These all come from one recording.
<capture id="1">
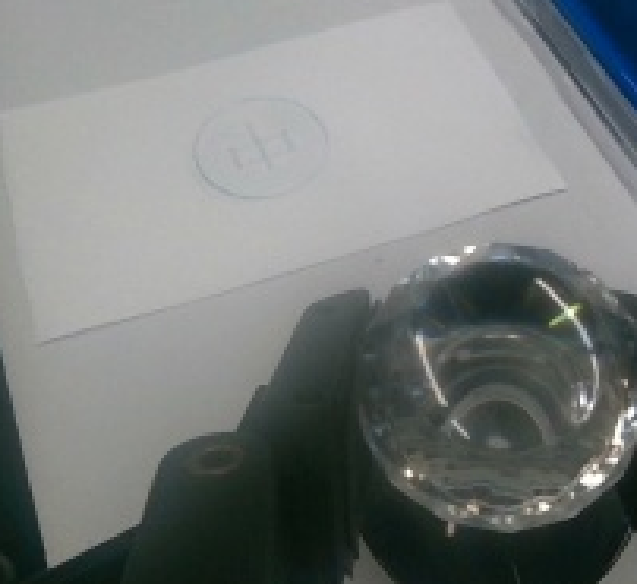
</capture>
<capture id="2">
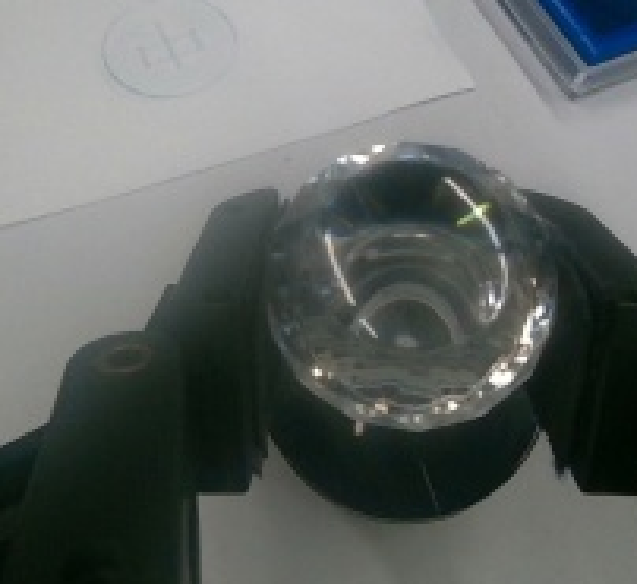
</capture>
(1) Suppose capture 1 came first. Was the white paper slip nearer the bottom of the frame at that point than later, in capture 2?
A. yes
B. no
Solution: A
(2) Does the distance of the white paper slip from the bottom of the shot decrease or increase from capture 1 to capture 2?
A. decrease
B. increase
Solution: B
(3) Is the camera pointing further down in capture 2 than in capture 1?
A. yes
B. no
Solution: A
